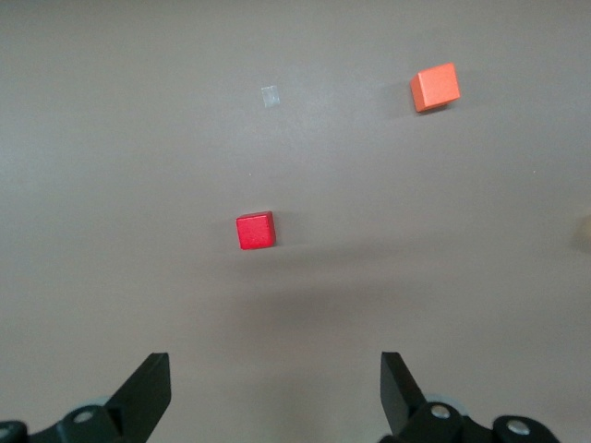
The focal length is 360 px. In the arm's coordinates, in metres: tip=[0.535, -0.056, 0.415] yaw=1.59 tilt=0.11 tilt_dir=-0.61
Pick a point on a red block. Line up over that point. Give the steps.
Red block: pixel (255, 228)
Going straight down, the gripper lands at: (309, 216)
Offset right in the picture ≈ -0.080 m
Offset up in the picture ≈ -0.010 m
Picture right, in the arm's axes = (cos(yaw), sin(yaw)) = (cos(1.59), sin(1.59)) = (-0.019, 1.000)
Picture up, in the arm's axes = (-sin(yaw), cos(yaw)) = (-1.000, -0.019)
Move = offset right × picture right + offset up × picture up = -0.080 × (-0.019, 1.000) + (-0.010) × (-1.000, -0.019) = (0.012, -0.080) m
New position = tip + move = (0.535, -0.056) + (0.012, -0.080) = (0.547, -0.136) m
Distance to move = √(0.012² + (-0.080)²) = 0.081 m
Lined up before moving (within 0.02 m)? 0.081 ≥ 0.02, so no
